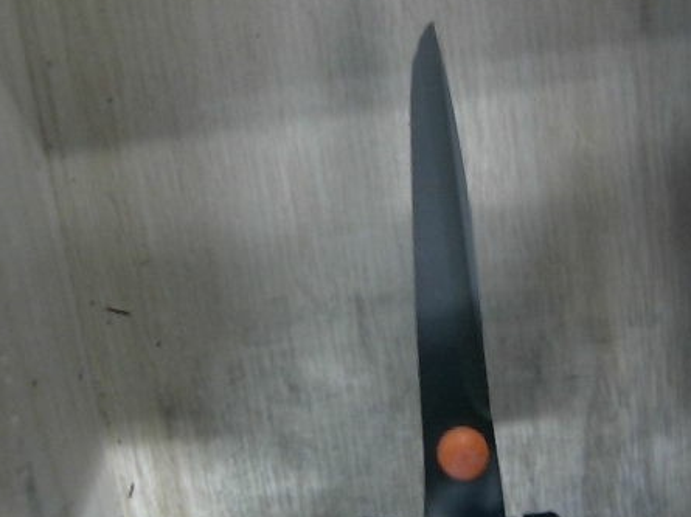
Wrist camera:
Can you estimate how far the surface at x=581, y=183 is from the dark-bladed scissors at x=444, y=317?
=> I get 2.2 in.
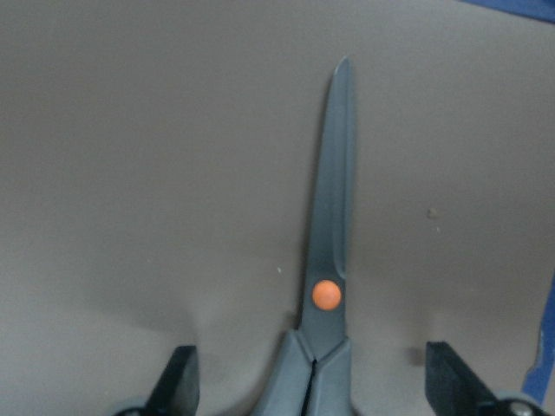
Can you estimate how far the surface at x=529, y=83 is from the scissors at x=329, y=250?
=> I get 3.7 in.
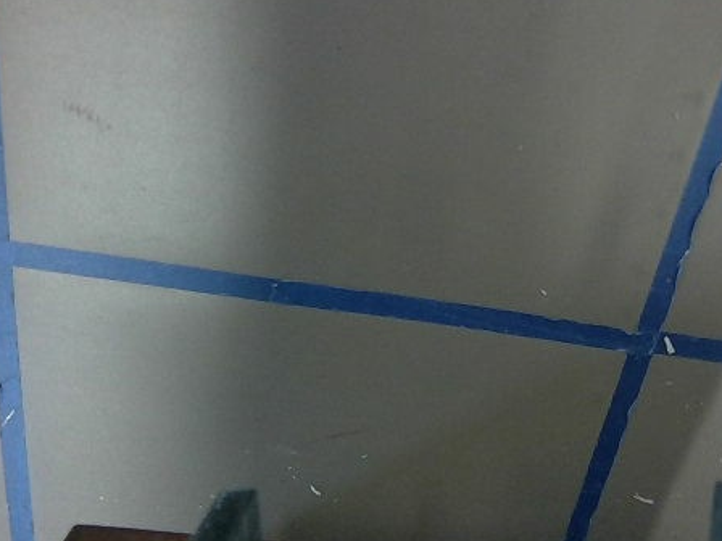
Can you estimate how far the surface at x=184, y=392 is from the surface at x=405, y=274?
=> I get 4.0 in.
